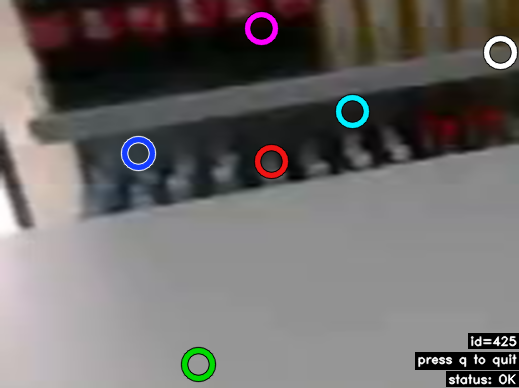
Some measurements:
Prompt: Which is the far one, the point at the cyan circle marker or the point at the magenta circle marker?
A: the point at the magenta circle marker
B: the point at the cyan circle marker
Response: B

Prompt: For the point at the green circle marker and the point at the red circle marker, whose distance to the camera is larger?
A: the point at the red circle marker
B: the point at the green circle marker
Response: A

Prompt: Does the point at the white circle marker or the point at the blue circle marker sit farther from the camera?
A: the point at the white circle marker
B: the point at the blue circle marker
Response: B

